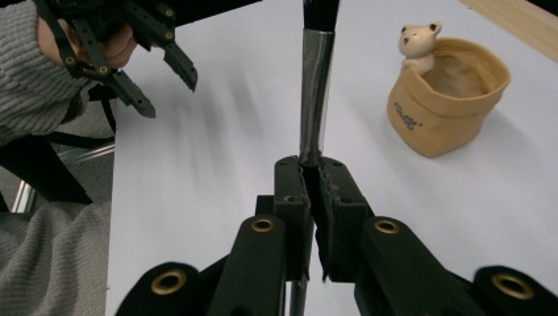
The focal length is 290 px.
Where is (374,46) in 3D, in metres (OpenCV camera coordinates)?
(0.127, -0.147, 0.378)

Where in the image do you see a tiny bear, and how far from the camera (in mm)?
(417,44), 219 mm

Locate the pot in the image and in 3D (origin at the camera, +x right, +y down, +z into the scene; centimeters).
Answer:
(448, 99), at (12.6, -4.3, 21.1)

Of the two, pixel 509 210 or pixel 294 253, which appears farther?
pixel 509 210

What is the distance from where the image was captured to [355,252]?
0.075 meters

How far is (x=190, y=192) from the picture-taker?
29.7 centimetres

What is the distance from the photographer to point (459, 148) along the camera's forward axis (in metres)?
0.271

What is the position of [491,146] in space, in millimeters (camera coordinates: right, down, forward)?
(200, -10, 266)

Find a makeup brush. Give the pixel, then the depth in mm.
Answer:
(316, 92), 83 mm

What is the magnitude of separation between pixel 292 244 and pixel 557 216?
0.259 m

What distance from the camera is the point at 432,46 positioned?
22.2 cm

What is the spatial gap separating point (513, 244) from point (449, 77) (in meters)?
0.151

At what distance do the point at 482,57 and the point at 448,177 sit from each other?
104 millimetres

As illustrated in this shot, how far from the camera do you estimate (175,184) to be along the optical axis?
1.002 feet

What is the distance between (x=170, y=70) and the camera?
1.397 feet

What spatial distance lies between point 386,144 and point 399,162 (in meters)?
0.024

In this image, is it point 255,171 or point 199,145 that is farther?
point 199,145

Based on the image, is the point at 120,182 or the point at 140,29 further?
the point at 120,182

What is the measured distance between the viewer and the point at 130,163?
0.331 meters

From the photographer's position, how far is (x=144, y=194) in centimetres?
30.5
